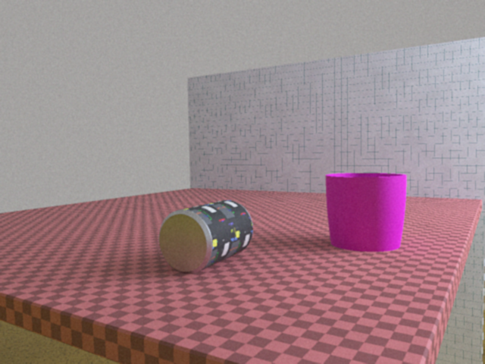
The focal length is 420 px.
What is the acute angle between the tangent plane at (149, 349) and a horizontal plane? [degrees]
90
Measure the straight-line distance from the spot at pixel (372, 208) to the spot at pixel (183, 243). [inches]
10
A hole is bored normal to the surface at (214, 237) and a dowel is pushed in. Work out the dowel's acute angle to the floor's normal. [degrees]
80
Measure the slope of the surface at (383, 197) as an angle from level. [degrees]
88
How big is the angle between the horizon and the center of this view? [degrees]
4
